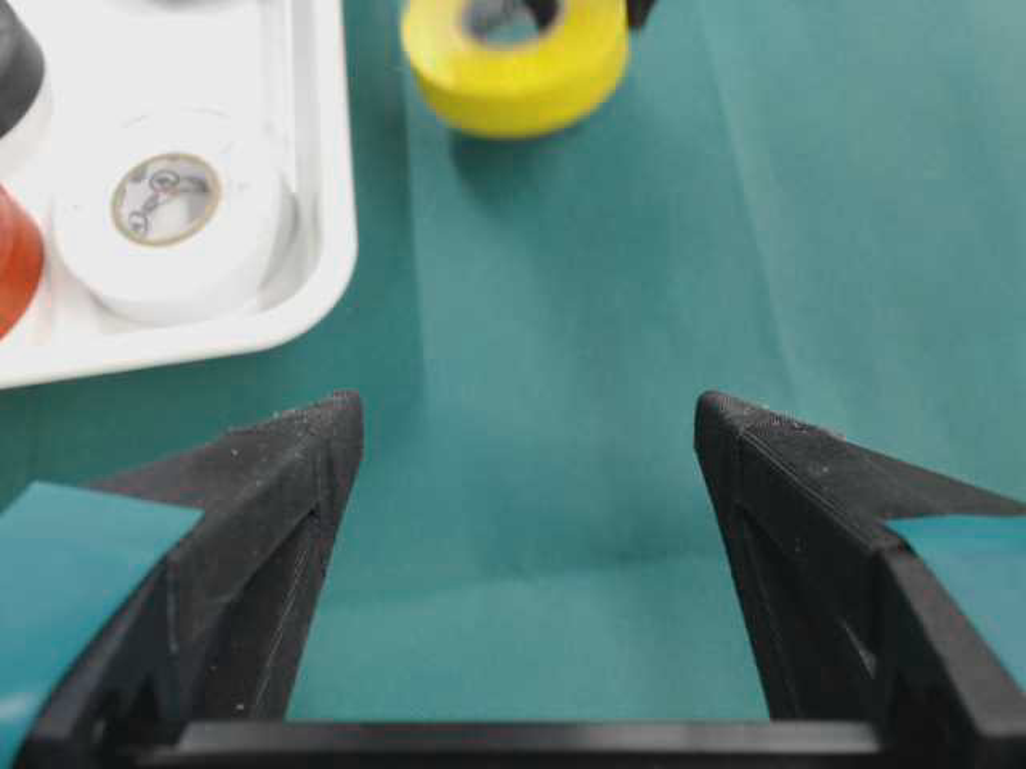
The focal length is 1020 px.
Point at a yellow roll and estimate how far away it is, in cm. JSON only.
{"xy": [515, 55], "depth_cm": 28.9}
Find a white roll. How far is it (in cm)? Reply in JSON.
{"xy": [169, 201], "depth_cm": 33.1}
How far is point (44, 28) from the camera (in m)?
0.377
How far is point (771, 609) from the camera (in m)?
0.125
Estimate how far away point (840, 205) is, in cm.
31.4
